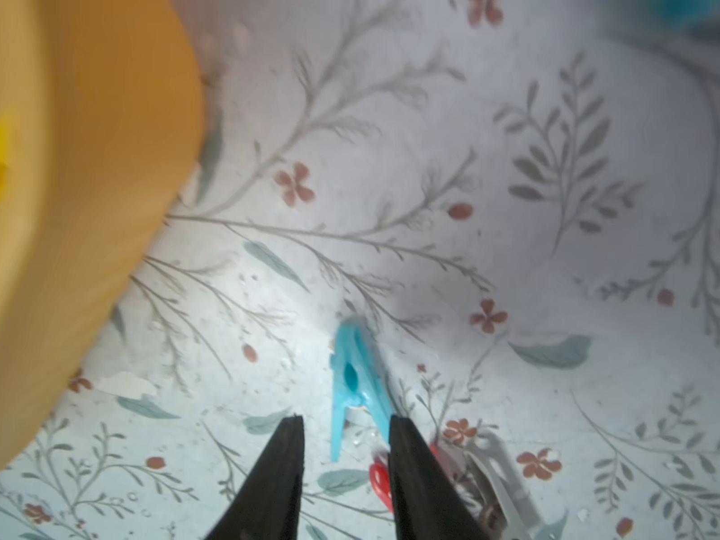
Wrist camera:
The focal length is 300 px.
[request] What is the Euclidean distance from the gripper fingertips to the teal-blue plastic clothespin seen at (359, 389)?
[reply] The teal-blue plastic clothespin seen at (359, 389) lies roughly 2.3 cm from the fingertips.
